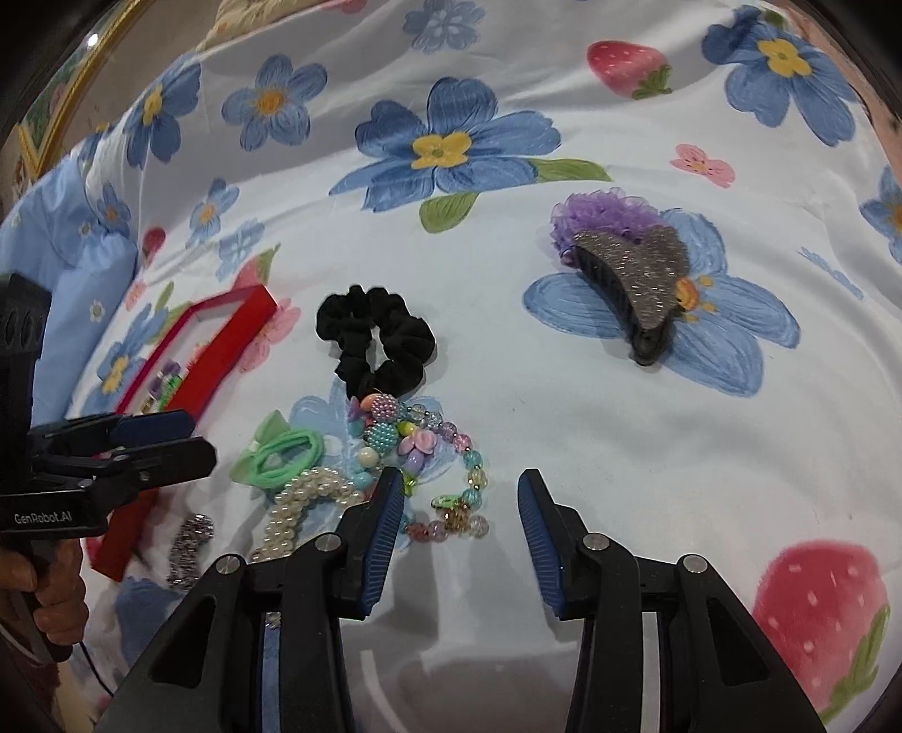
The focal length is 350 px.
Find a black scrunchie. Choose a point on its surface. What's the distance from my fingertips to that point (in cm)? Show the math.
Where the fingertips would meet: at (460, 483), depth ≈ 12.9 cm
Black scrunchie: at (345, 319), depth ≈ 20.0 cm
Ahead = object depth - fingertip depth = 20.0 - 12.9 = 7.1 cm
Right of the fingertips ≈ -6.9 cm
Down from the fingertips ≈ -7.8 cm
Total distance = √(ahead² + right² + down²) = √(7.1² + (-6.9)² + (-7.8)²) = 12.6 cm
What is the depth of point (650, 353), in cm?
15.3
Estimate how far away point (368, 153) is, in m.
0.389
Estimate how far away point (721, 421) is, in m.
0.124
